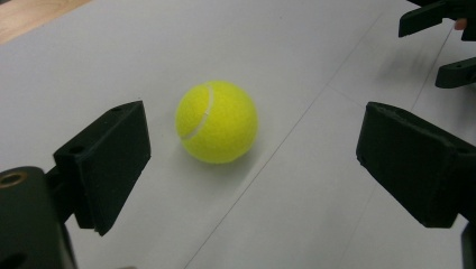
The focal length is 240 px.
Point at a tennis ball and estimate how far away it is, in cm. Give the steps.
Pixel: (216, 114)
Opposite edges: (175, 122), (257, 122)
Apparent span = 257 - 175 = 82 px
Real span ≈ 6.3 cm
Depth = focal length · real span / apparent span = 240 · 6.3 / 82 = 18.4 cm
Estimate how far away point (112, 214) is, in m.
0.07
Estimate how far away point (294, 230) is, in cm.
19.8
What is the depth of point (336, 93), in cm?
27.6
